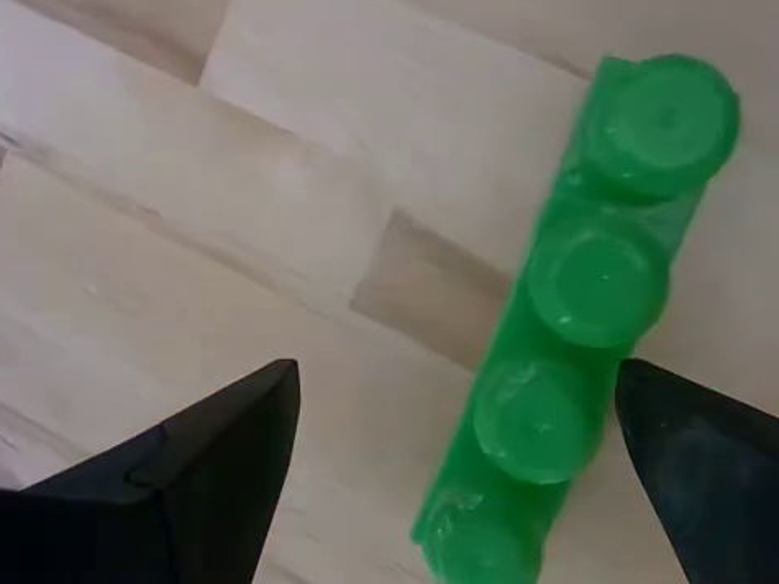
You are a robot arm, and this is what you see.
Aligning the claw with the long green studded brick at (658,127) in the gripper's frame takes 3.5 cm to the right and 5.1 cm up.
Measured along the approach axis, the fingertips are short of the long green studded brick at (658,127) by 0.7 cm.
